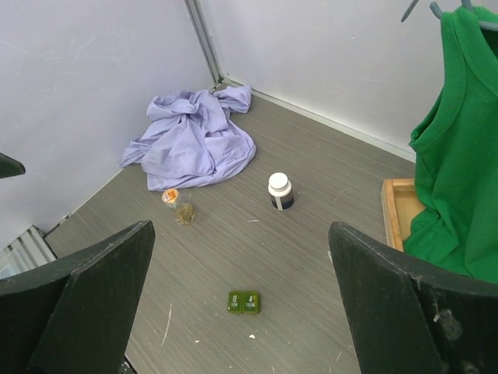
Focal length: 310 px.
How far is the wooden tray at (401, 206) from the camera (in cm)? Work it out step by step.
Real size ≈ 11.5 cm
Opposite edges: (400, 179), (406, 237)
Size in the image = √((406 - 400)² + (237 - 179)²) = 58 px
Distance = focal length × real size / size in the image = 310 × 11.5 / 58 = 61.5 cm
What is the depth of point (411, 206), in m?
0.617
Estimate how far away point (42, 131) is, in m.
0.733
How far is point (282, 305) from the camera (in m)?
0.580
